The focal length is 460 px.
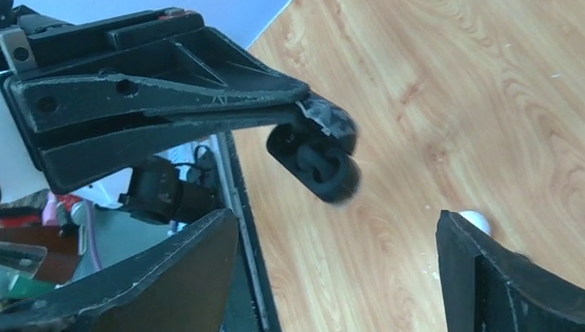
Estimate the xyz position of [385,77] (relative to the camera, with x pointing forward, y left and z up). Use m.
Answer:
(0.557, -0.116, 0.109)

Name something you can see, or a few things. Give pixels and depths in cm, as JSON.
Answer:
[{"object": "held black case", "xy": [318, 159], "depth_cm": 21.0}]

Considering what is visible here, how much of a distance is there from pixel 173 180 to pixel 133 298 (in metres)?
0.593

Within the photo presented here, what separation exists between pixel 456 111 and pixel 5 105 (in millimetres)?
391

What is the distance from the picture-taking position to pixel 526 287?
7.6 cm

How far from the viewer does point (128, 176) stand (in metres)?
0.630

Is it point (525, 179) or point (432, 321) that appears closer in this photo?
point (525, 179)

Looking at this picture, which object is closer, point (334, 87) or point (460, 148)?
point (460, 148)

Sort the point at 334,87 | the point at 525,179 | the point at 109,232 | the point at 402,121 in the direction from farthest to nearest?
the point at 109,232 → the point at 334,87 → the point at 402,121 → the point at 525,179

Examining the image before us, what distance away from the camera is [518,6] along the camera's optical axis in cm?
45.0

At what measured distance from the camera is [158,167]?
0.648 meters

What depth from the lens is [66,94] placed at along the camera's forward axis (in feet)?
0.688

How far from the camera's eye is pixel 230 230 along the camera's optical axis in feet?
0.484

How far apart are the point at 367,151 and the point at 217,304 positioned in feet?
1.410

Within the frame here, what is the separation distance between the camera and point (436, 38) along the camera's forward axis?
20.28 inches

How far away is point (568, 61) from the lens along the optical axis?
394 mm

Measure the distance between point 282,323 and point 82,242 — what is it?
2.156 feet

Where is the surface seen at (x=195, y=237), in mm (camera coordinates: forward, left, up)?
(122, 24, -18)
